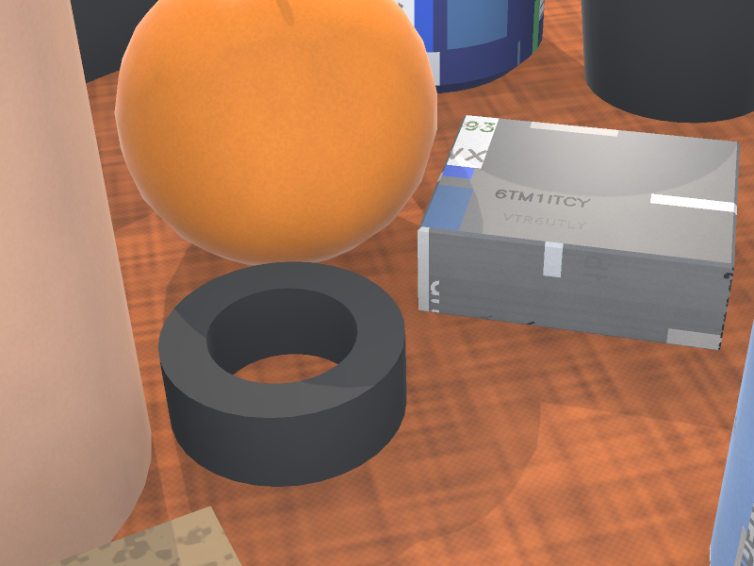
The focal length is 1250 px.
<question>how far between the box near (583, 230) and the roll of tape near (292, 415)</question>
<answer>~8.3 centimeters</answer>
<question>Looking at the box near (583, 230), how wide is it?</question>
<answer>About 7.0 centimeters across.</answer>
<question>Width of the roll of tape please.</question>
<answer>About 5.0 centimeters, judging by the image.</answer>
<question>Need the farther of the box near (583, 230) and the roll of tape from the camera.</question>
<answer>The box lies farther out.</answer>
